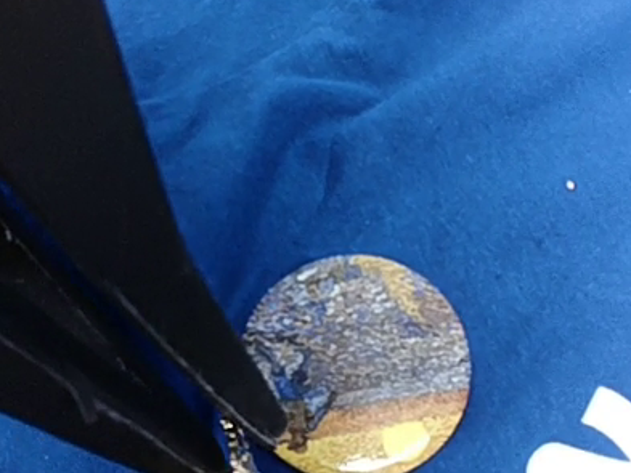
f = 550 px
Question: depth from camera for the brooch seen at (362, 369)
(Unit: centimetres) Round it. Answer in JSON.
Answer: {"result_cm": 10}

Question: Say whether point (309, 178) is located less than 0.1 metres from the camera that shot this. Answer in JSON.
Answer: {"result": false}

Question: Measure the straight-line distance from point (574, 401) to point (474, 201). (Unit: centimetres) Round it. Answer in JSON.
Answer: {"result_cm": 5}

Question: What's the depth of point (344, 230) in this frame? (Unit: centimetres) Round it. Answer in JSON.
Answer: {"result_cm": 12}

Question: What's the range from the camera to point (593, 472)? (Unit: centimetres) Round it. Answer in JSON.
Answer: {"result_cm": 9}

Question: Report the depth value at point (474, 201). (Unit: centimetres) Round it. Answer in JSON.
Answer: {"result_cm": 12}

